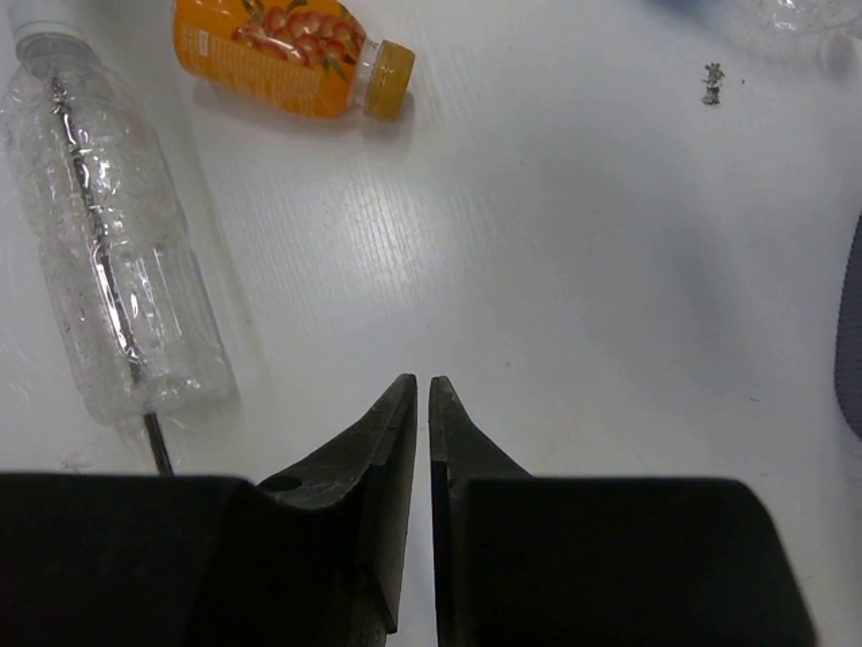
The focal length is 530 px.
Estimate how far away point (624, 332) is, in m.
0.322
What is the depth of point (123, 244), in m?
0.258
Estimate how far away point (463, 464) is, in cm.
8.4
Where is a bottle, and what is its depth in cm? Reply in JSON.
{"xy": [303, 57], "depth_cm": 25.9}
